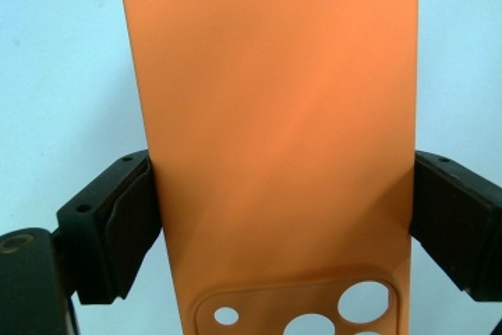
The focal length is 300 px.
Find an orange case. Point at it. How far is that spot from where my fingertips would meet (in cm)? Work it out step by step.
Where the fingertips would meet: at (290, 184), depth ≈ 11.2 cm
Orange case: at (276, 78), depth ≈ 7.4 cm
Ahead = object depth − fingertip depth = 7.4 − 11.2 = -3.8 cm
Right of the fingertips ≈ -0.7 cm
Down from the fingertips ≈ -2.8 cm
Distance = √(ahead² + right² + down²) = √((-3.8)² + (-0.7)² + (-2.8)²) = 4.8 cm
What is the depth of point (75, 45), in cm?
20.5
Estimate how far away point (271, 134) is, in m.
0.08
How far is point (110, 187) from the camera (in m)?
0.07
